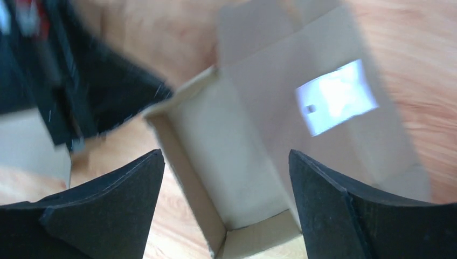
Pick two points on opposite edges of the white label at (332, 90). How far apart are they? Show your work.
Actual size ≈ 5.2 cm
Edges: (325, 74), (346, 120)
Apparent size = √((346 − 325)² + (120 − 74)²) = 51 px
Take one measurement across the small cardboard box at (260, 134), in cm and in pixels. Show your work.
Actual size ≈ 22.8 cm
Edges: (176, 175), (379, 78)
Apparent size = √((379 − 176)² + (175 − 78)²) = 225 px
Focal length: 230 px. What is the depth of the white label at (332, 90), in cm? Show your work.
Distance from the camera = focal length × actual size ÷ apparent size = 230 × 5.2 ÷ 51 = 23.5 cm
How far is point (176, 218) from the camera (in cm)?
30.8
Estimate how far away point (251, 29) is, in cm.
24.2
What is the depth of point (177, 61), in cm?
27.2
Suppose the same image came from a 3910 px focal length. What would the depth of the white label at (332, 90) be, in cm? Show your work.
Distance from the camera = focal length × actual size ÷ apparent size = 3910 × 5.2 ÷ 51 = 398.7 cm
